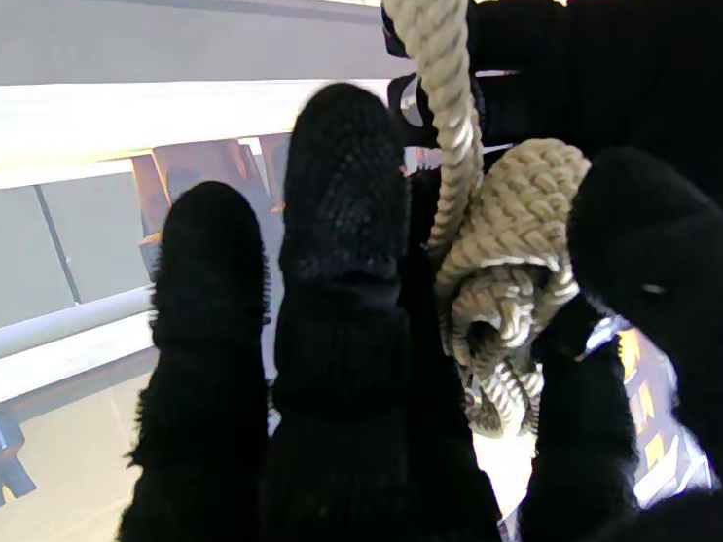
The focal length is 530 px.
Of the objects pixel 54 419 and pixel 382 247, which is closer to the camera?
pixel 382 247

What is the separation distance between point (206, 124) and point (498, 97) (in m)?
0.357

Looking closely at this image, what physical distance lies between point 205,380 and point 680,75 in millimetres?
150

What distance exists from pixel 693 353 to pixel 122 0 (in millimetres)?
498

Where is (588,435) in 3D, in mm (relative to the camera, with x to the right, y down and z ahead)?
(51, 37, 115)

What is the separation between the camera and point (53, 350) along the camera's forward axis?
1.247 ft

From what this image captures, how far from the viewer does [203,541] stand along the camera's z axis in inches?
3.28

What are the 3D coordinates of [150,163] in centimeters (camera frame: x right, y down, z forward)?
(-16.4, -8.4, 43.7)

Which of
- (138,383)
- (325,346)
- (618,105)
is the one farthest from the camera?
(138,383)

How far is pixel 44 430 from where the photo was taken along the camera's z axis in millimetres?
371

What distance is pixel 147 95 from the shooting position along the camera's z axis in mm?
443

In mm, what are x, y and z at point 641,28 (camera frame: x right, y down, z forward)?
(83, -72, 149)

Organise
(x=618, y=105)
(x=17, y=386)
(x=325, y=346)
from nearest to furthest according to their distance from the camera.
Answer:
(x=325, y=346) → (x=618, y=105) → (x=17, y=386)

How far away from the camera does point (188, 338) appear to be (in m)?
0.096

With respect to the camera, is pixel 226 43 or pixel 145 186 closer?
pixel 145 186

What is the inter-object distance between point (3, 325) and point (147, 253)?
101 mm

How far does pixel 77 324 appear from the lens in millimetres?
391

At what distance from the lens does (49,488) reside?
1.208 feet

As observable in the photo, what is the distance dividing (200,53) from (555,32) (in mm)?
391

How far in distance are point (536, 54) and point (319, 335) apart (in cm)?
13.3

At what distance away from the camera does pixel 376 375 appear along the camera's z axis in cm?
7.8

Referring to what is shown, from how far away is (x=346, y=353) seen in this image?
7.7 cm
